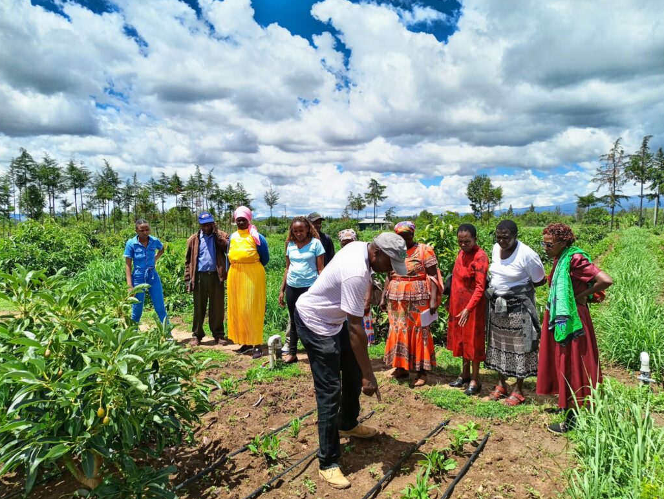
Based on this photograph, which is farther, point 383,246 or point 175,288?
point 175,288

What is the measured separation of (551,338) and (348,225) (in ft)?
97.3

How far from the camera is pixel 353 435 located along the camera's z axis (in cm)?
295

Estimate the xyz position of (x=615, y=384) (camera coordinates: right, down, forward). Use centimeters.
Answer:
(242, 116, 333)

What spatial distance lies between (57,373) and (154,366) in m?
0.43

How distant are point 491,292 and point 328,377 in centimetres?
181

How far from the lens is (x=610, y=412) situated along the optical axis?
2.51 meters

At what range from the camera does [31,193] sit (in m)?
30.0

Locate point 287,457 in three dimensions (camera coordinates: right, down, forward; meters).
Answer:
(-0.30, 1.42, 2.69)

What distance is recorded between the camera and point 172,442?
8.45 ft

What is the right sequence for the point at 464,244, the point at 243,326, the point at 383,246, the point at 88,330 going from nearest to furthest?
the point at 88,330 → the point at 383,246 → the point at 464,244 → the point at 243,326

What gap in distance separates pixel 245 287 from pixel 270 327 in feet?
5.04

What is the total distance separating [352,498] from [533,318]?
2.05 metres

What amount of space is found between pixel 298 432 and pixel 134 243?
338cm

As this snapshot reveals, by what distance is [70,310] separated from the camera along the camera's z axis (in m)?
2.03

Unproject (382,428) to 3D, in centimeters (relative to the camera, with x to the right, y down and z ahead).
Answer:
(39, 140, 307)

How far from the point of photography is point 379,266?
2233 millimetres

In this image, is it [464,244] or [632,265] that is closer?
[464,244]

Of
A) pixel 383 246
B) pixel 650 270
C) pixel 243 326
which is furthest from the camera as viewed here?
pixel 650 270

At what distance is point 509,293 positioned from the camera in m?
3.29

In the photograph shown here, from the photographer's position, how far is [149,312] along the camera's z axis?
22.8ft

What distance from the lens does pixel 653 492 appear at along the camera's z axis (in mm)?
1773

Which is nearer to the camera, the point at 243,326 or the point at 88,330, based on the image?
the point at 88,330
